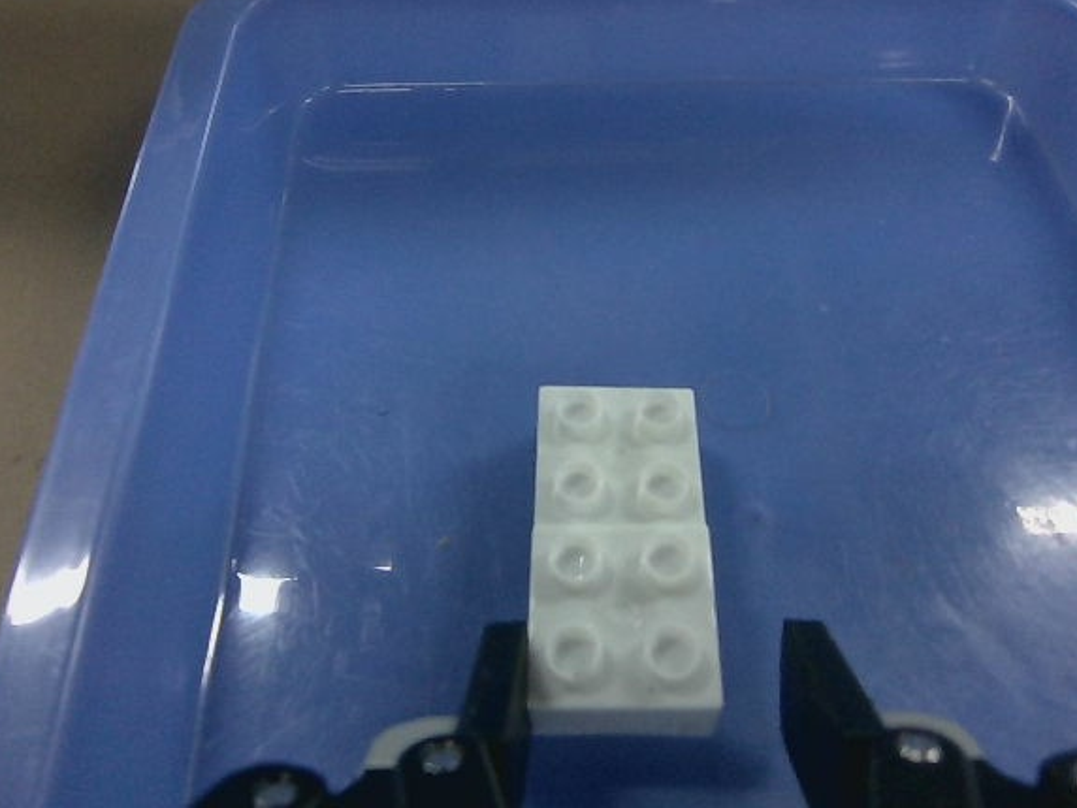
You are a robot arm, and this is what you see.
Q: The white block near (620,618) — real length?
(A) 0.021 meters
(B) 0.037 meters
(C) 0.012 meters
(D) 0.065 meters
A: D
Q: Not the length, the width: how wide is the white block near (620,618)?
(A) 0.032 meters
(B) 0.020 meters
A: A
Q: Depth of the white block near (620,618) from the viewer?
(A) 0.293 meters
(B) 0.150 meters
A: B
